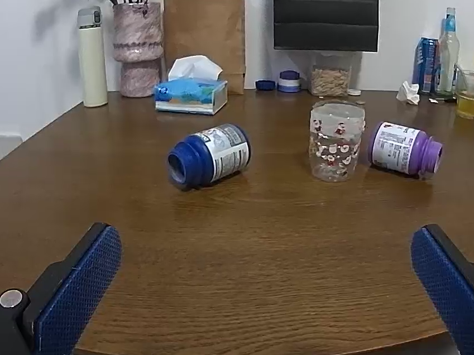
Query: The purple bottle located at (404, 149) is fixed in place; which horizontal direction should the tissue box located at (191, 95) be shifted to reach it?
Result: right
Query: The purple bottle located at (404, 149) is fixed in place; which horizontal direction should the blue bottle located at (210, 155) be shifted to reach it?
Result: right
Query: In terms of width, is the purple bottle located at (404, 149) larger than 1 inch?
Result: yes
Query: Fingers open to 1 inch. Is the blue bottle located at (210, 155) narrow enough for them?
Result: no
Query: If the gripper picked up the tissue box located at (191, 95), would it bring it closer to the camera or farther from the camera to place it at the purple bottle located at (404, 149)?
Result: closer
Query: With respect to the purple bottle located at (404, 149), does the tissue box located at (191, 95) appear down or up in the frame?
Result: up
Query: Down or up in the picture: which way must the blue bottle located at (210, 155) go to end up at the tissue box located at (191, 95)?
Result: up
